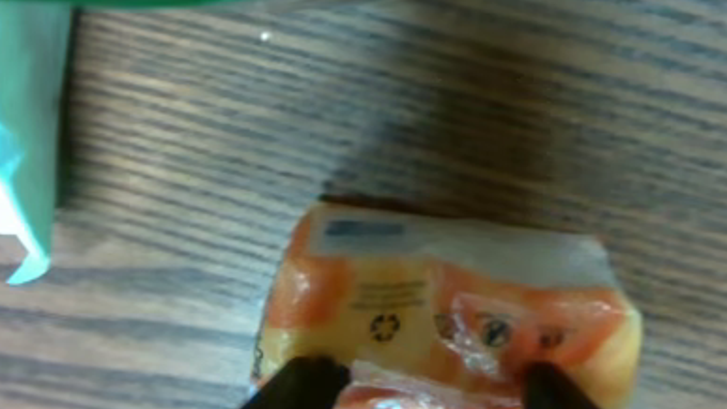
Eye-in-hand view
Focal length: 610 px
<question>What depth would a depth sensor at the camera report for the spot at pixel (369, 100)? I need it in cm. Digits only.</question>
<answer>10.3</answer>
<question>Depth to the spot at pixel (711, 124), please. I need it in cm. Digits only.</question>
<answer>9.2</answer>
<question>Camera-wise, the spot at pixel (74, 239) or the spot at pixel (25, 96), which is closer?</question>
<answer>spot at pixel (25, 96)</answer>
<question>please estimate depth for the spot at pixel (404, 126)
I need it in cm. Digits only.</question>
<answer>10.3</answer>
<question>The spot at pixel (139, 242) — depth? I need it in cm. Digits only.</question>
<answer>12.2</answer>
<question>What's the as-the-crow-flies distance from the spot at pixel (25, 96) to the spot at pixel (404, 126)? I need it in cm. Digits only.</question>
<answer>6.0</answer>
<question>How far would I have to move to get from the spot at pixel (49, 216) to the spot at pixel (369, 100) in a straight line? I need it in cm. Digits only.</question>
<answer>5.8</answer>
